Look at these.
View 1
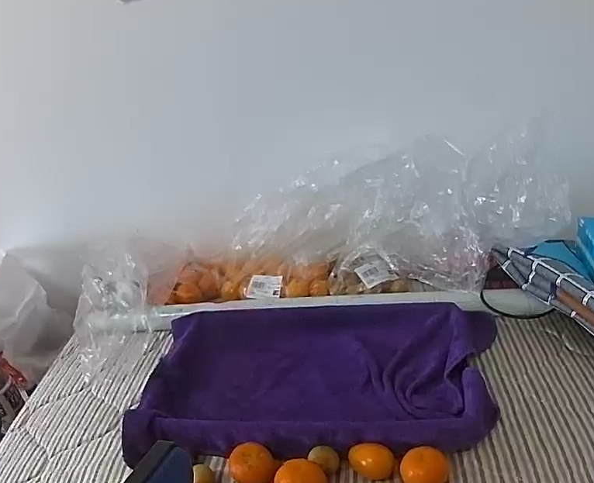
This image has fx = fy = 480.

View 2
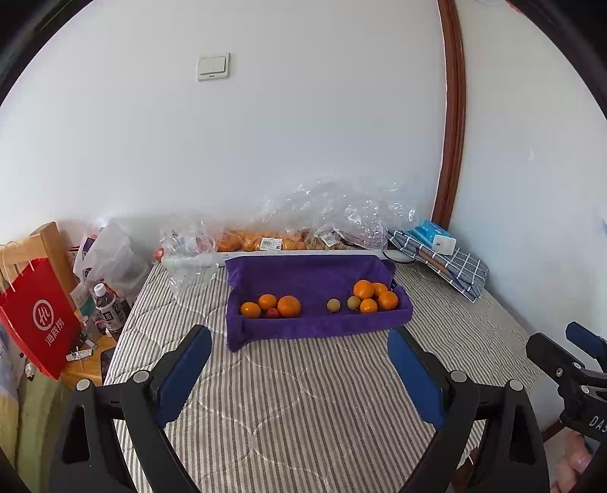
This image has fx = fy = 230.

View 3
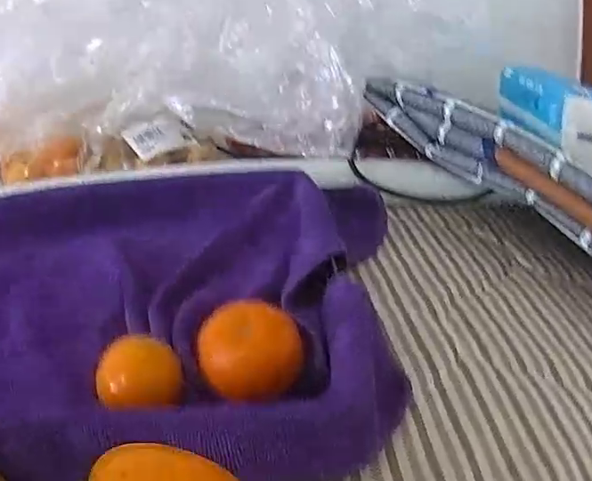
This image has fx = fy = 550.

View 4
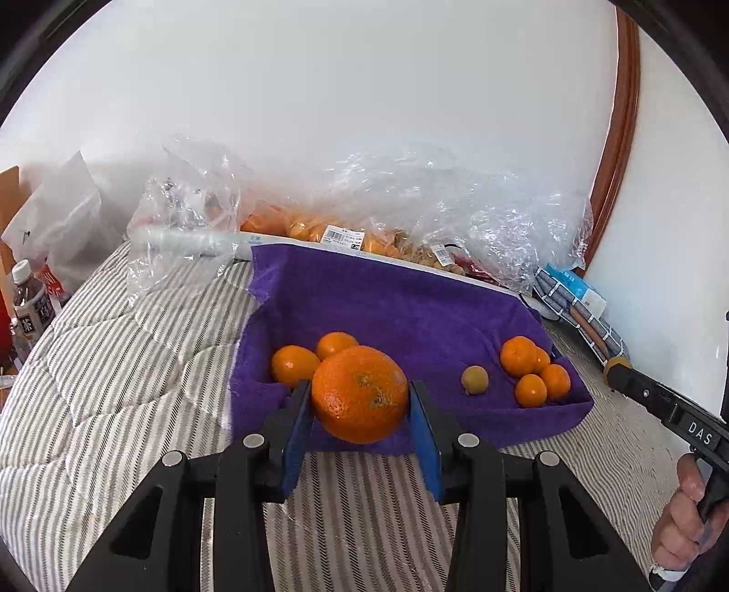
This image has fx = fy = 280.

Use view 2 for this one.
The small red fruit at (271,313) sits 39.7 centimetres from the camera.
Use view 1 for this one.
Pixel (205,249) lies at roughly 78.3 centimetres from the camera.
